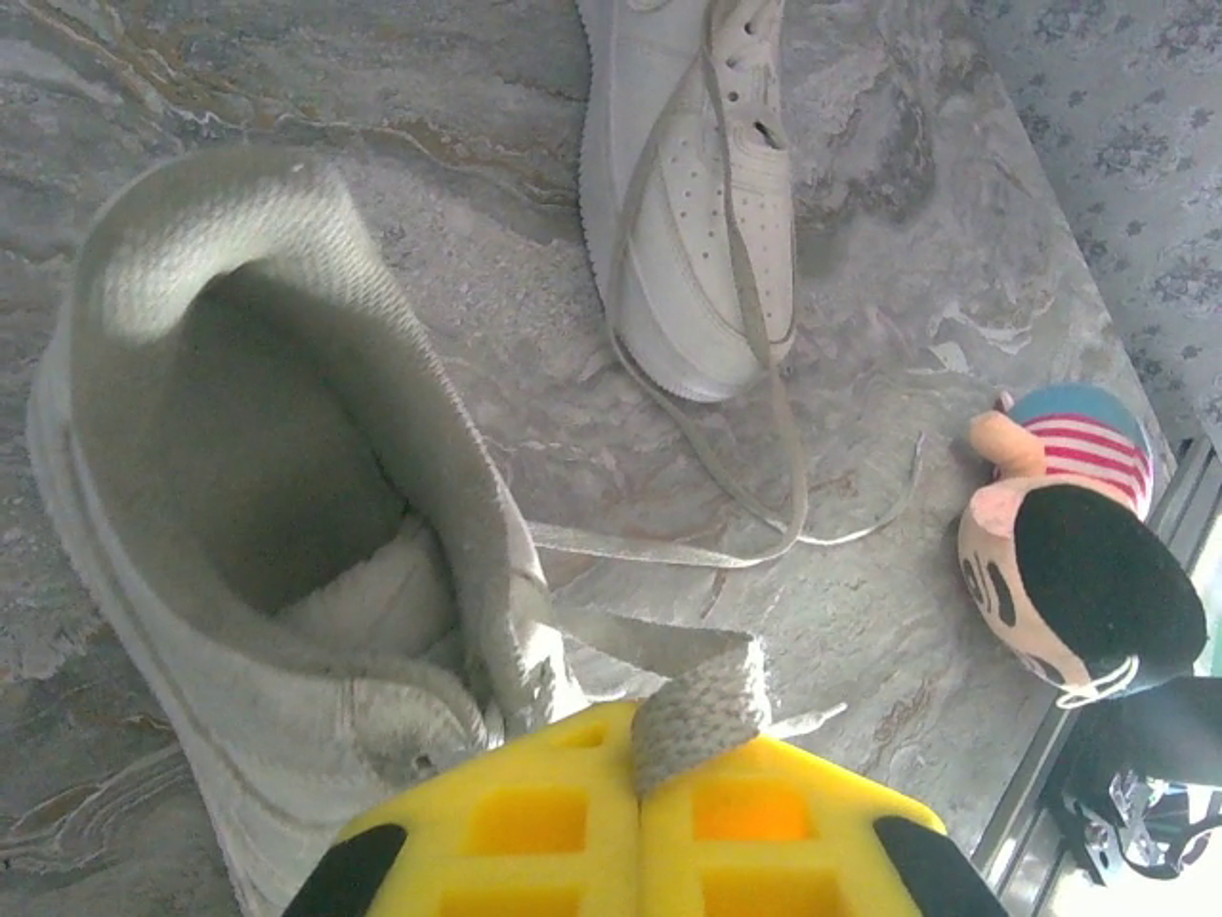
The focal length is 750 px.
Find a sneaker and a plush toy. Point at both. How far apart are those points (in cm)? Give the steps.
Sneaker: pixel (684, 151), depth ~ 26.7 cm
Plush toy: pixel (1072, 577), depth ~ 33.9 cm
Gap across the image ~ 24.6 cm
Depth gap = 33.9 - 26.7 = 7.2 cm
Straight-line distance = sqrt(gap across the image**2 + depth gap**2) = sqrt(24.6**2 + 7.2**2) = 25.6 cm
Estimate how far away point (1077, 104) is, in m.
0.60
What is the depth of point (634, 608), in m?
0.29
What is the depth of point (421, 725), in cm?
12.4
